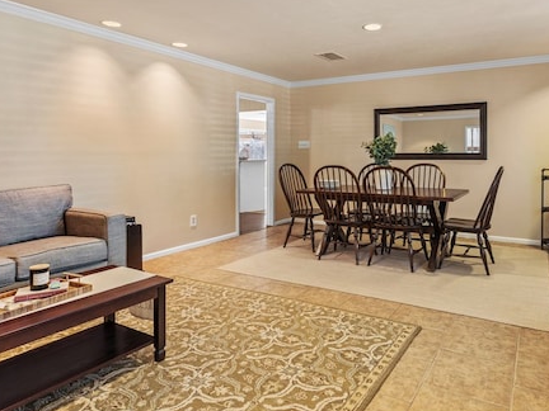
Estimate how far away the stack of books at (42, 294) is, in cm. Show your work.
Edge pixels: (13, 297), (67, 284)
Real size ≈ 26.5 cm
Size in the image = √((67 - 13)² + (297 - 284)²) = 56 px
Focal length ≈ 400 px
Distance from the camera = focal length · real size / size in the image = 400 · 26.5 / 56 = 189.3 cm
